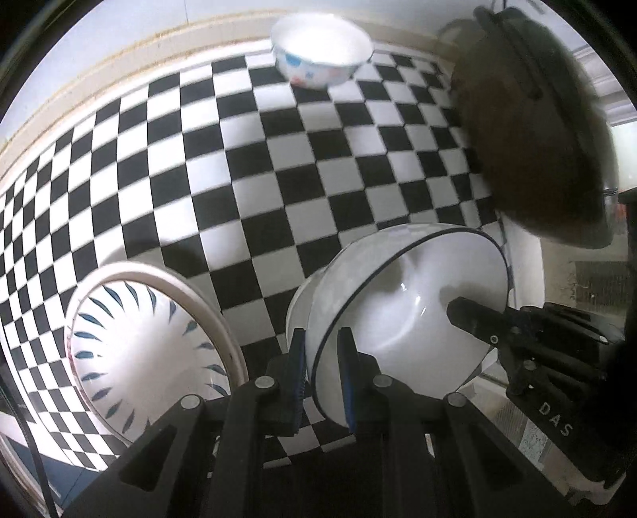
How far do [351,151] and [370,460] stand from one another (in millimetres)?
395

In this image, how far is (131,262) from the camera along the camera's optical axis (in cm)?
16.0

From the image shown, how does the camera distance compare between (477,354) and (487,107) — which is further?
(487,107)

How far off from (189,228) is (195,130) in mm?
110

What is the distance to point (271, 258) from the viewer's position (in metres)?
0.229

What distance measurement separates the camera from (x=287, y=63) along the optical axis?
0.181 meters

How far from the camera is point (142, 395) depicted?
0.178 metres

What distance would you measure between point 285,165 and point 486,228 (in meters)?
0.290

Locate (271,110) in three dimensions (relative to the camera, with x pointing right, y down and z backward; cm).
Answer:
(-5.3, -17.4, -22.2)

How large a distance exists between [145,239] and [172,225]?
0.109 ft

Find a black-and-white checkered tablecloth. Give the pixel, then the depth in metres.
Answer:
(279, 167), 0.227 metres

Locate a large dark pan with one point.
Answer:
(534, 140)

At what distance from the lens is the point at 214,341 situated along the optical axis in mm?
178

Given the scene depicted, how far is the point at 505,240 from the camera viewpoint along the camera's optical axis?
309mm

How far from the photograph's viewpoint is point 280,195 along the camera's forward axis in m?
0.229

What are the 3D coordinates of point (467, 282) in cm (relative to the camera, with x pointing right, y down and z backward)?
(9.4, 0.8, -13.5)

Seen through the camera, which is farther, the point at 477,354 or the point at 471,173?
the point at 471,173

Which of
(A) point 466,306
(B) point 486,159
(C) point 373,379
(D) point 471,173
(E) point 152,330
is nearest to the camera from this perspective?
(C) point 373,379

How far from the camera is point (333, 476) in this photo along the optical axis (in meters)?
0.246
